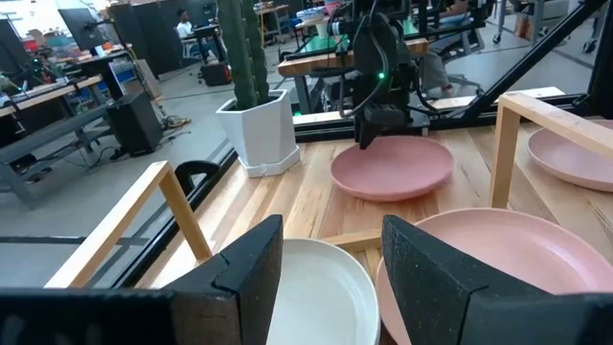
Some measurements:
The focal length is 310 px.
1. What is the two-direction offset between the gripper axis and the plate at pixel [518, 242]?
208 mm to the right, 120 mm down
2. The plate at pixel [518, 242]: how far in front of the fingers, along the direction the hand points?
roughly 181 mm
